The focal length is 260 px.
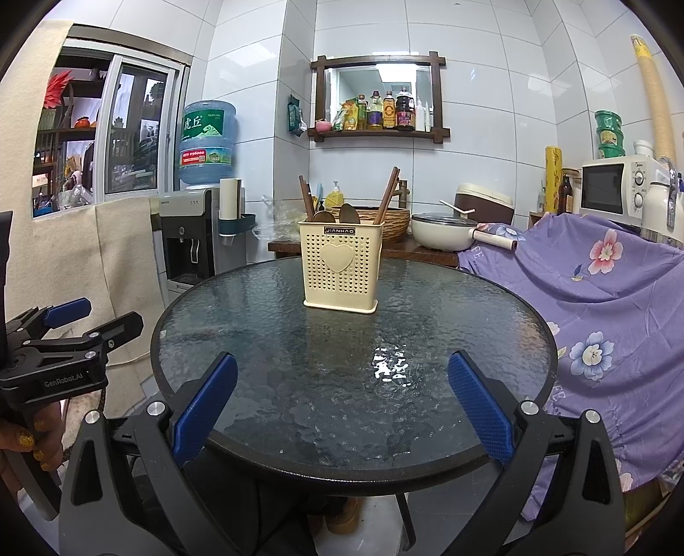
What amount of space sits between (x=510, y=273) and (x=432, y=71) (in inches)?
45.46

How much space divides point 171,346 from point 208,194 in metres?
0.78

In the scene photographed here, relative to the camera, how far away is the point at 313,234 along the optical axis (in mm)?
445

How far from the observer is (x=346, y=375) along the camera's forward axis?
11.97 inches

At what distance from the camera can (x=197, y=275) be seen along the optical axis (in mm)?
1071

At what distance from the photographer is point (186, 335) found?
370mm

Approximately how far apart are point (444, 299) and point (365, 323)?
0.21 m

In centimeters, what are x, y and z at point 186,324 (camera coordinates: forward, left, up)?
(40.2, 27.2, -8.3)

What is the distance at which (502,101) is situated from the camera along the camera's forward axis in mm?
1011

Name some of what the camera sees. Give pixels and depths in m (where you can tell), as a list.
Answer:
- round glass table (265, 325)
- cream perforated utensil holder (341, 264): 0.451 m
- purple floral cloth (607, 300)
- white pot (443, 233): 0.923 m
- microwave (616, 188)

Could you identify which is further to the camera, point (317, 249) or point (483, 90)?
point (483, 90)

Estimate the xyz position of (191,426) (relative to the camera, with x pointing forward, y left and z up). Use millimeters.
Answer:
(67, 50, -50)

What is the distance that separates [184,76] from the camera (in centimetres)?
89.8

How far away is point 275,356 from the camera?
1.113 ft

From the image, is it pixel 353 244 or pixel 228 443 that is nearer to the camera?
pixel 228 443

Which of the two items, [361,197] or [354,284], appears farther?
[361,197]

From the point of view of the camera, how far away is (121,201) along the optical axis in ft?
2.60

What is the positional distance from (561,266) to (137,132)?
1.90 meters
